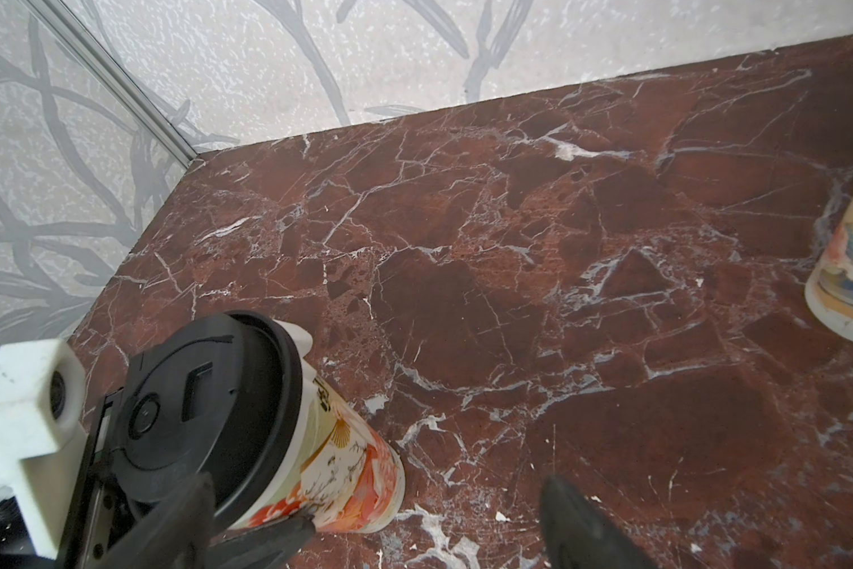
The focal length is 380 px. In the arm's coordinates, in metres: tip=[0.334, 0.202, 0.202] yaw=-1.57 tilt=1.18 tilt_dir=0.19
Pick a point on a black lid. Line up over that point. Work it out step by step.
Black lid: at (213, 388)
Spot straight below the gripper: (507, 559)
Gap right in the picture ≈ -0.071 m
Gap up in the picture ≈ 0.040 m
Picture right, in the arm's axes = (cos(yaw), sin(yaw)) = (cos(-1.57), sin(-1.57)) = (0.001, -1.000)
Picture up, in the arm's axes = (-sin(yaw), cos(yaw)) = (1.000, 0.001)
Move = gap right × picture right + gap up × picture up = -0.071 × (0.001, -1.000) + 0.040 × (1.000, 0.001) = (0.040, 0.071) m
Target = tip + move = (0.334, 0.202) + (0.040, 0.071) = (0.374, 0.273) m
Distance to move = √(0.040² + 0.071²) = 0.081 m
Lined up already (within 0.02 m)? 0.081 ≥ 0.02, so no
